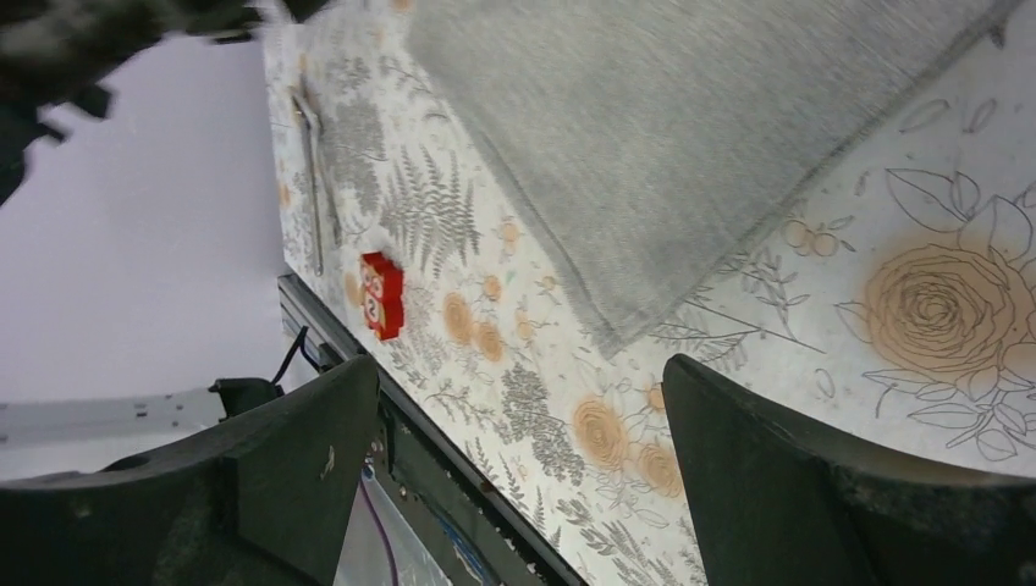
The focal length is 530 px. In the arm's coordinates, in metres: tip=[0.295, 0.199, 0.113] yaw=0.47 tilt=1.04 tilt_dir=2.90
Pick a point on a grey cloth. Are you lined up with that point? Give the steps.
Grey cloth: at (656, 112)
Where the gripper would land if lowered straight down: (728, 300)
Offset right in the picture ≈ -0.040 m
Offset up in the picture ≈ 0.073 m
Picture right, in the arm's axes = (cos(yaw), sin(yaw)) = (cos(0.47), sin(0.47)) = (0.892, 0.453)
Picture up, in the arm's axes = (-sin(yaw), cos(yaw)) = (-0.453, 0.892)
Move = offset right × picture right + offset up × picture up = -0.040 × (0.892, 0.453) + 0.073 × (-0.453, 0.892) = (-0.069, 0.047) m
Goal = tip + move = (0.295, 0.199) + (-0.069, 0.047) = (0.226, 0.246) m
Distance to move = √((-0.069)² + 0.047²) = 0.083 m
Lined up (within 0.02 m)? 0.083 ≥ 0.02, so no
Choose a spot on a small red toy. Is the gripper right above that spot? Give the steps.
Small red toy: at (383, 275)
Where the gripper would land if lowered straight down: (728, 300)
Offset right in the picture ≈ -0.304 m
Offset up in the picture ≈ -0.042 m (measured in the arm's xy plane; from this camera angle, the point appears above the landing spot)
Picture right, in the arm's axes = (cos(yaw), sin(yaw)) = (cos(0.47), sin(0.47)) = (0.892, 0.453)
Picture up, in the arm's axes = (-sin(yaw), cos(yaw)) = (-0.453, 0.892)
Move = offset right × picture right + offset up × picture up = -0.304 × (0.892, 0.453) + (-0.042) × (-0.453, 0.892) = (-0.252, -0.175) m
Goal = tip + move = (0.295, 0.199) + (-0.252, -0.175) = (0.043, 0.024) m
Distance to move = √((-0.252)² + (-0.175)²) = 0.307 m
Lined up (within 0.02 m)? 0.307 ≥ 0.02, so no
